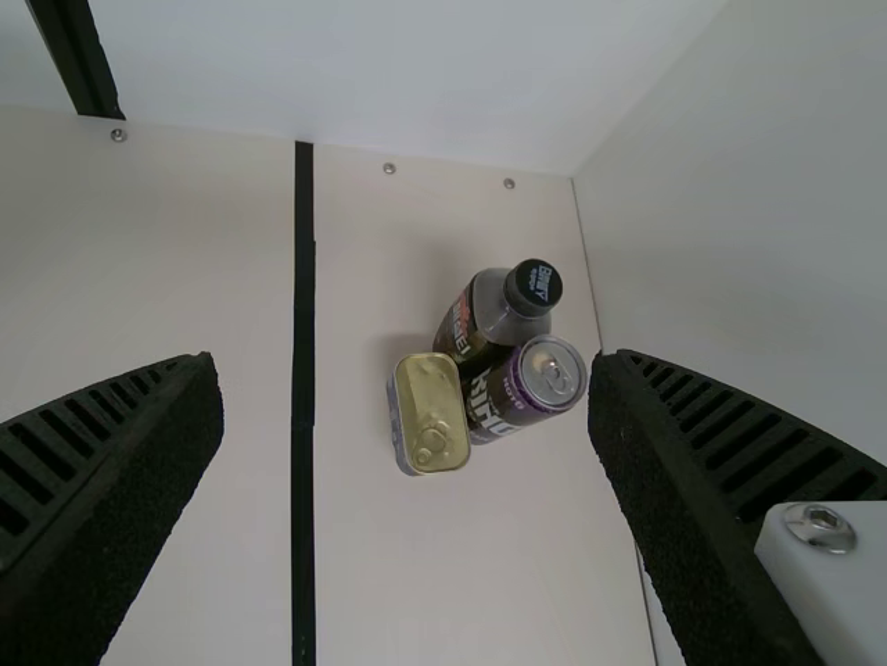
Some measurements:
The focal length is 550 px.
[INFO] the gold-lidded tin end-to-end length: 10 cm.
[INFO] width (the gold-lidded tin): 6 cm.
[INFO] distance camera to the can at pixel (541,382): 38 cm.
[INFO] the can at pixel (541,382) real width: 5 cm.
